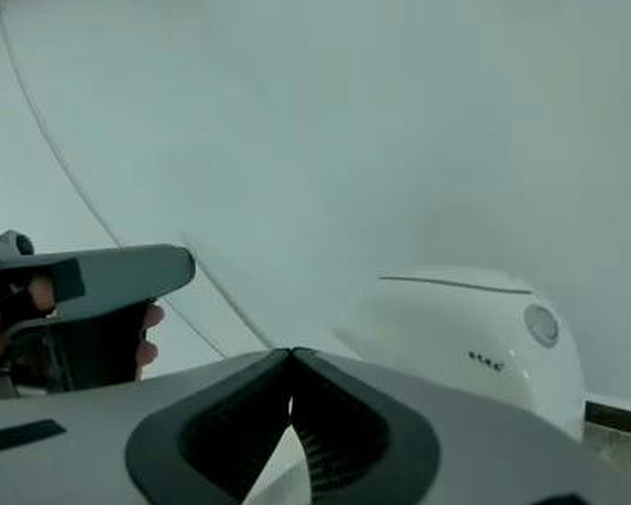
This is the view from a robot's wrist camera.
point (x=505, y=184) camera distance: 15.6 inches.
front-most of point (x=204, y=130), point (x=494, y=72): Point (x=494, y=72).
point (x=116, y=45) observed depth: 26.3 inches.
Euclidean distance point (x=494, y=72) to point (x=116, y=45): 51.3 inches.
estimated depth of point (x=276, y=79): 29.4 inches.
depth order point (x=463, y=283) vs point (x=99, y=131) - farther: Point (x=99, y=131).
